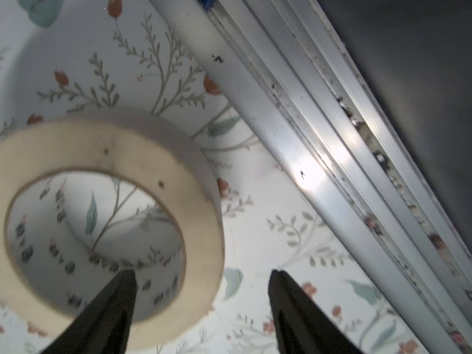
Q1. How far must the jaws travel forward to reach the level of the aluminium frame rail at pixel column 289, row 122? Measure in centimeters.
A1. Roughly 7.0 cm ahead of the tips.

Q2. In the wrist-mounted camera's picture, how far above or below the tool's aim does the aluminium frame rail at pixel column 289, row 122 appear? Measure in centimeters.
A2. Should be 4.7 cm up.

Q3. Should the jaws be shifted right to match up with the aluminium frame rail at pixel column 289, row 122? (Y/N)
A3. Y

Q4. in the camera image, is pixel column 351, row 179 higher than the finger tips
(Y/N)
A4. Y.

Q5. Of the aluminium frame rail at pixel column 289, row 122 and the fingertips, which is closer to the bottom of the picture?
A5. The fingertips are nearer the bottom of the picture than the aluminium frame rail at pixel column 289, row 122.

